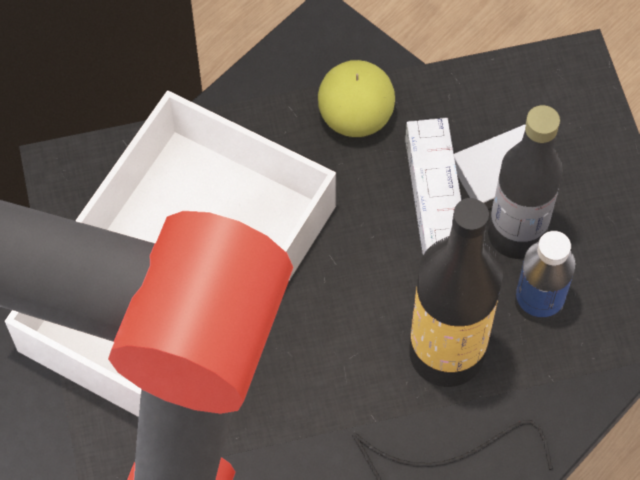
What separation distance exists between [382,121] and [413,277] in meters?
0.170

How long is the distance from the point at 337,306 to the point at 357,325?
2.9 cm

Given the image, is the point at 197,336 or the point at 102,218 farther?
the point at 102,218

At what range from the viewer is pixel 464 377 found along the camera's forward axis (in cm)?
161.3

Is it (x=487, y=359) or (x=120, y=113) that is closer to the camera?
(x=487, y=359)

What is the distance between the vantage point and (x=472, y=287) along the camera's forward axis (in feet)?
4.740

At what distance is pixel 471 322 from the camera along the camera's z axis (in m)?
1.489

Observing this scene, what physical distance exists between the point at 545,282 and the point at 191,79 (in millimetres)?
899

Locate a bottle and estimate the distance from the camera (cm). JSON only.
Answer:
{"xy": [527, 186], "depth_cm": 156.1}

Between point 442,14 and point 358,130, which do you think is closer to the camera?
point 358,130

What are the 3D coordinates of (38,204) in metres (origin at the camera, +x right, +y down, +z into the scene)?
(-0.297, -0.037, 1.721)

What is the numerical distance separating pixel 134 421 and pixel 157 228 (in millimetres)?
213

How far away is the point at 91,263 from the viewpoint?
1005 millimetres

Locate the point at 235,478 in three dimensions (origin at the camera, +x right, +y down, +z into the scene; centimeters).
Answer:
(-8.2, 23.2, 158.5)

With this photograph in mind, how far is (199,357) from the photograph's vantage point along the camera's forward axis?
37.35 inches

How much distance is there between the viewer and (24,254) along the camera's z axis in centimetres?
102.3

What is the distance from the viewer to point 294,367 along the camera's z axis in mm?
1637

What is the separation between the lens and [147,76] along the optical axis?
2225 mm
